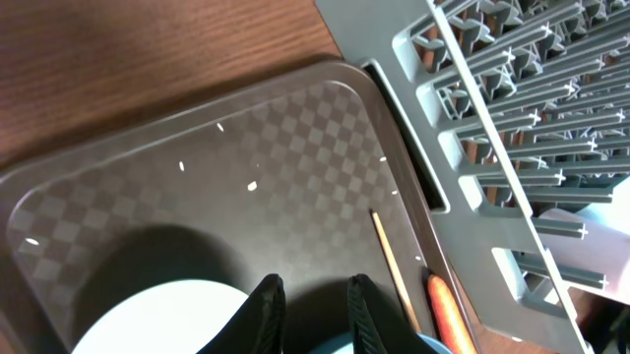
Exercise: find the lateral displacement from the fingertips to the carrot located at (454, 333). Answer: Roughly 129 mm to the right for the carrot located at (454, 333).
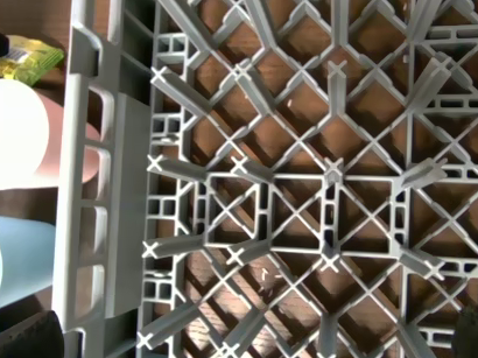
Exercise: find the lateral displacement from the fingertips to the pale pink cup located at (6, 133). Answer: Roughly 176 mm to the left for the pale pink cup located at (6, 133).
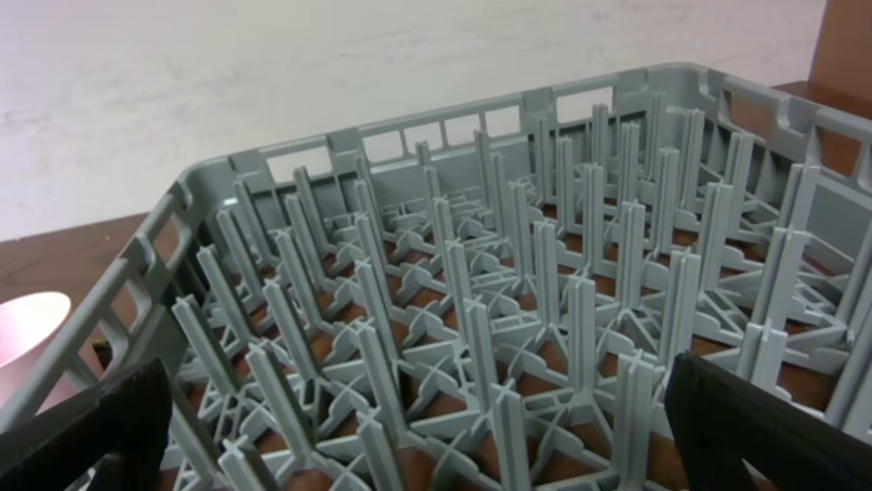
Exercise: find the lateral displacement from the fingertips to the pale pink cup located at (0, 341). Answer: Roughly 277 mm to the left for the pale pink cup located at (0, 341).
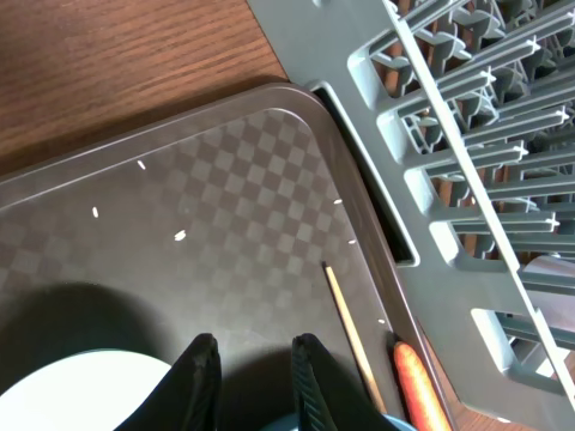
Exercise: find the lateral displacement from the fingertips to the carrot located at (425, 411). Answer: Roughly 130 mm to the right for the carrot located at (425, 411).
